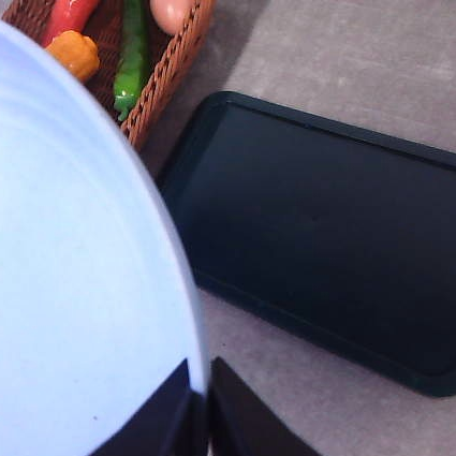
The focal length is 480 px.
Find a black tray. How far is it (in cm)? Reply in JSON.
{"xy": [379, 246], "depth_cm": 33.8}
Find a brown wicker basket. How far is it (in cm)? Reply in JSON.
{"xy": [172, 54], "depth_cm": 38.0}
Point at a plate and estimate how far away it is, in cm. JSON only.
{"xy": [24, 300], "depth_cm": 15.7}
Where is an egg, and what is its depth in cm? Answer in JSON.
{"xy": [174, 20], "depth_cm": 41.0}
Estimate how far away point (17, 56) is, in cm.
12.4
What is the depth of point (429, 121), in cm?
36.2
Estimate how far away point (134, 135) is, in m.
0.365
